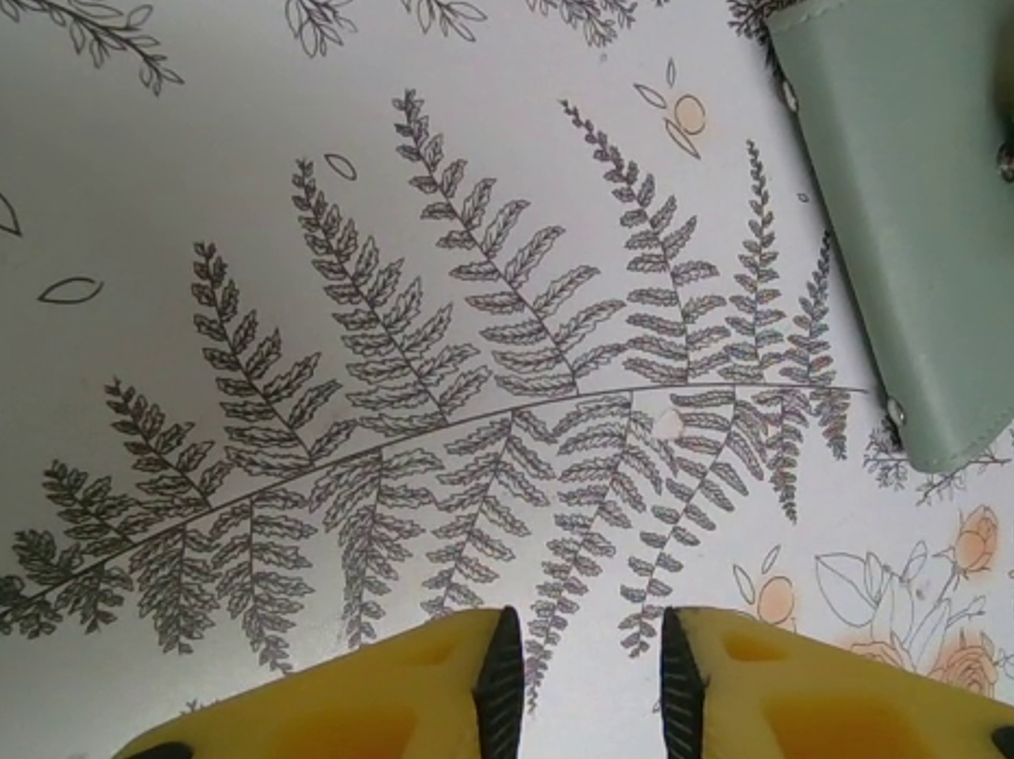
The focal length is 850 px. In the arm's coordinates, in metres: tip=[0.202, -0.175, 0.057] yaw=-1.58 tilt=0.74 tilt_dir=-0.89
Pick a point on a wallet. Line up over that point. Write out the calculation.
Wallet: at (904, 61)
Where the gripper would land: (420, 555)
Offset right in the picture ~ 0.097 m
Offset up in the picture ~ 0.088 m
Picture right, in the arm's axes = (cos(yaw), sin(yaw)) = (cos(-1.58), sin(-1.58)) = (-0.009, -1.000)
Picture up, in the arm's axes = (-sin(yaw), cos(yaw)) = (1.000, -0.009)
Move = offset right * picture right + offset up * picture up = 0.097 * (-0.009, -1.000) + 0.088 * (1.000, -0.009) = (0.087, -0.098) m
New position = tip + move = (0.202, -0.175) + (0.087, -0.098) = (0.289, -0.273) m
Length of the move = sqrt(0.087**2 + (-0.098)**2) = 0.131 m
Already lined up (within 0.02 m)? 0.131 >= 0.02, so no
